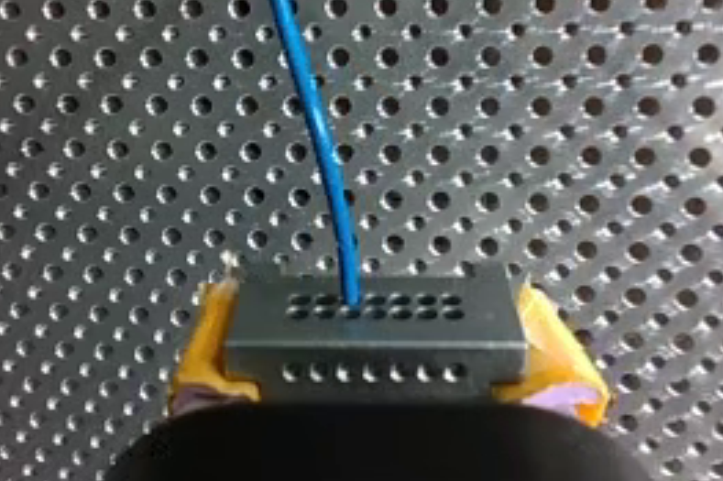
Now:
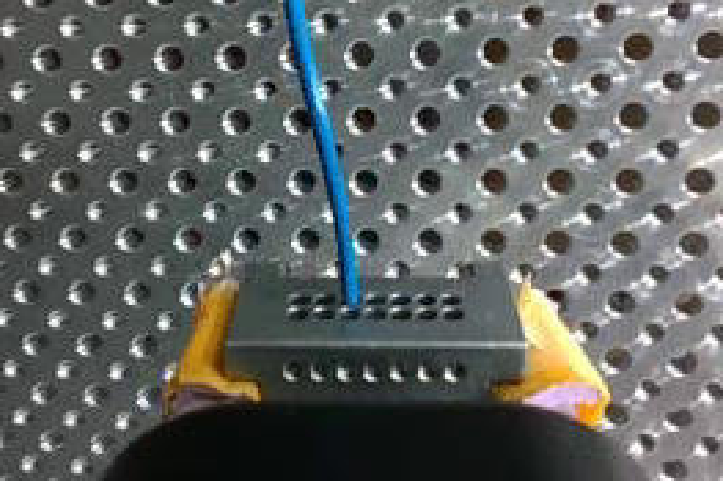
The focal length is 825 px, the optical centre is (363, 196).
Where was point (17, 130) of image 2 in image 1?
[142, 241]
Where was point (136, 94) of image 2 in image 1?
[229, 219]
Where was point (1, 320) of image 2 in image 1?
[121, 374]
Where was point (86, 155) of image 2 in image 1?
[191, 259]
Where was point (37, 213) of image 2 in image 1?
[152, 298]
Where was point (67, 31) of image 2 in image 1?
[182, 174]
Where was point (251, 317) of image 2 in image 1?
on the gripper
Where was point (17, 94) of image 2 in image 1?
[143, 216]
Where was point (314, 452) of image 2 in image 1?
on the gripper
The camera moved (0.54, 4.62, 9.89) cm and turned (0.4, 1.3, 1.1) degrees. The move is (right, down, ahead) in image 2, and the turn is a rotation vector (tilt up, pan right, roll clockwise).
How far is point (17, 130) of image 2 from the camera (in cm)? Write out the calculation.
In image 1: (142, 241)
Lens distortion: small
Corrected for the turn = (142, 241) rotated by (-0.4, -1.3, -1.1) degrees = (123, 252)
Disparity in y = 252 - 130 = 122 px
Pixels from centre = 252 - 196 = 56 px
Depth = (focal length · move down - pixels from centre · move ahead) / disparity = (825 · 4.62 - 56 · 9.89) / 122 = (3811.5 - 553.84) / 122 = 3257.66 / 122 = 26.7 cm
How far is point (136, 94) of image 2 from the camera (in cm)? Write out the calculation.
In image 1: (229, 219)
Lens distortion: small
Corrected for the turn = (229, 219) rotated by (-0.4, -1.3, -1.1) degrees = (210, 228)
Disparity in y = 228 - 94 = 134 px
Pixels from centre = 228 - 196 = 32 px
Depth = (focal length · move down - pixels from centre · move ahead) / disparity = (825 · 4.62 - 32 · 9.89) / 134 = (3811.5 - 316.48) / 134 = 3495.02 / 134 = 26.1 cm
